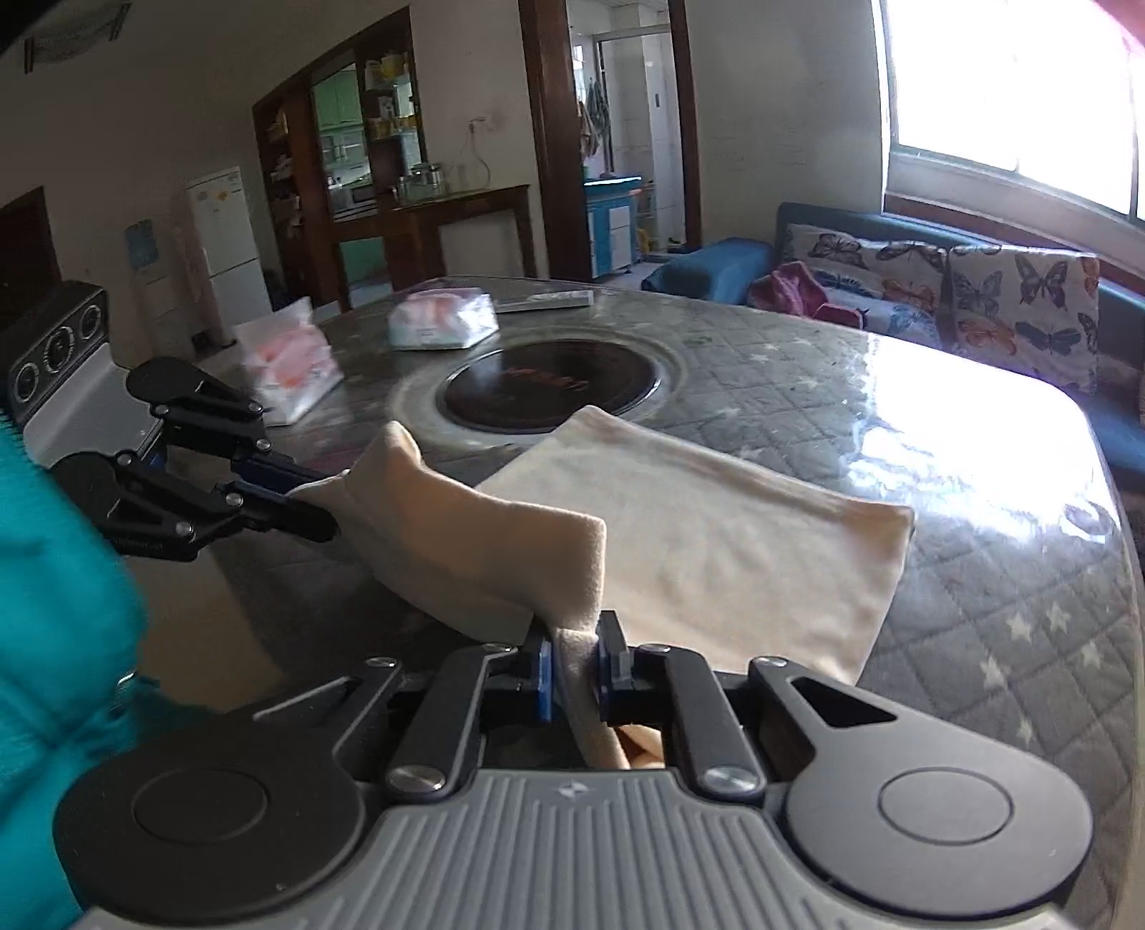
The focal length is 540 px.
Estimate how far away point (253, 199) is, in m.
3.512
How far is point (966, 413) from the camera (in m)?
0.440
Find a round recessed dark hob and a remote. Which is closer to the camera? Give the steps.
Round recessed dark hob: at (519, 388), depth ≈ 55.5 cm
Remote: at (566, 298), depth ≈ 76.4 cm
Comparison: 55.5 < 76.4
Closer to the camera: round recessed dark hob
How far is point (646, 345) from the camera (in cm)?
62.1
